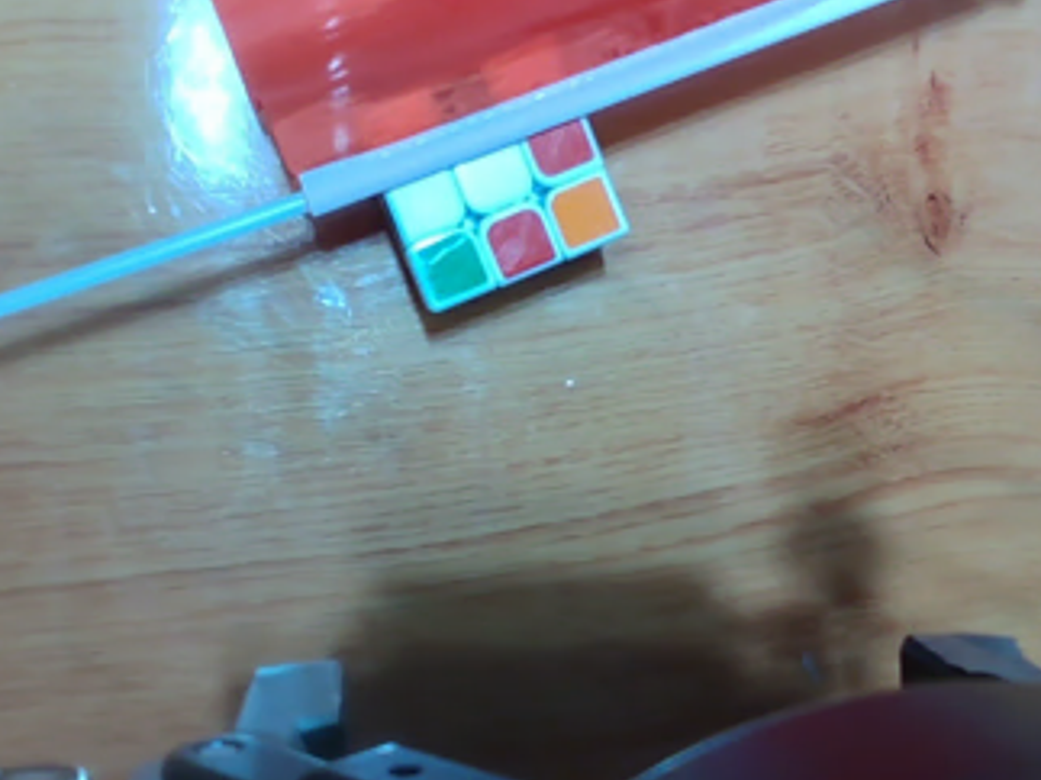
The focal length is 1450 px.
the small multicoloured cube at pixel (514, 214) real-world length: 5.5 cm
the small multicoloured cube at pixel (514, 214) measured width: 3.2 cm
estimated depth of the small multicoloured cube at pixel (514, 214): 36.9 cm
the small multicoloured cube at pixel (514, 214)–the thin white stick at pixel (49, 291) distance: 11.9 cm
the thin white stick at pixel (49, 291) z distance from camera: 36.6 cm
